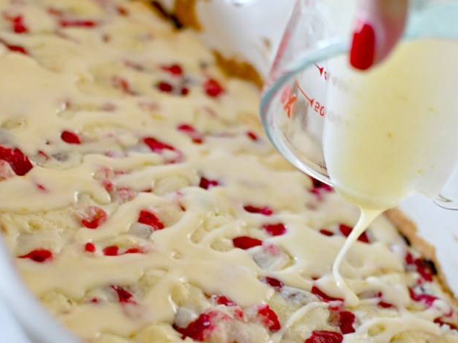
camera range to the stream of pouring glaze located at (400, 126) ... 0.373 meters
